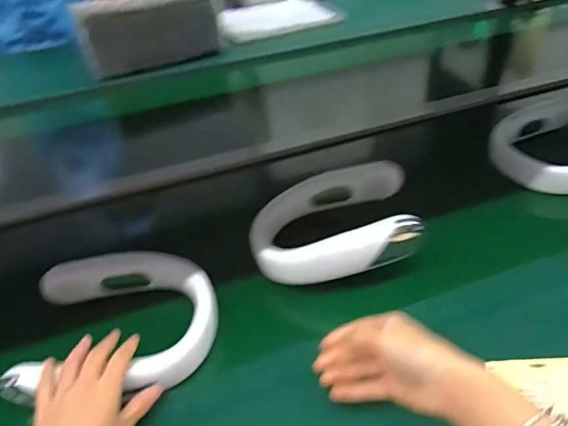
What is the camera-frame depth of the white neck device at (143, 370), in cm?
53.6
